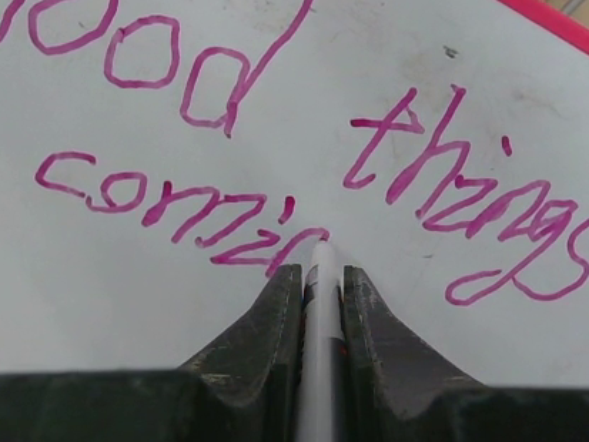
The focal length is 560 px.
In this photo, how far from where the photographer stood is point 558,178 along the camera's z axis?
0.512ft

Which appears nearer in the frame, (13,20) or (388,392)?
(388,392)

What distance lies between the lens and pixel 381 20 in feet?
0.475

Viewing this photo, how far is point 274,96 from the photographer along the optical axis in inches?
6.20

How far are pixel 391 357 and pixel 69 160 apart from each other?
0.126 meters

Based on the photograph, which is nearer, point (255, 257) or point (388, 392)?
point (388, 392)

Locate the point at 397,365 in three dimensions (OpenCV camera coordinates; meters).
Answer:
(0.016, 0.022, 0.085)

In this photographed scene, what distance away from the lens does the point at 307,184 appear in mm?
167

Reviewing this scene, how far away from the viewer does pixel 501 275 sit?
0.171 m

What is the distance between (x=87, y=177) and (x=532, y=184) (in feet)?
0.436

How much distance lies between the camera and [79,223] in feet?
0.596

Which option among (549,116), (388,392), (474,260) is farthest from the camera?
(474,260)

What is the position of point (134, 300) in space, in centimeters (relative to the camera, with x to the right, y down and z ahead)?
(-5.3, 2.6, 19.0)

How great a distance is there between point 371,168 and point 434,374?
0.089 m

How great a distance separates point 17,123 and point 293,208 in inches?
3.40

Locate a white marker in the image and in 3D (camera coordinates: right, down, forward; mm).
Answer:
[321, 402], at (4, 29, 91)

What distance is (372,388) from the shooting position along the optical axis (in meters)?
0.078

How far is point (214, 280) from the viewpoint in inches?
7.19
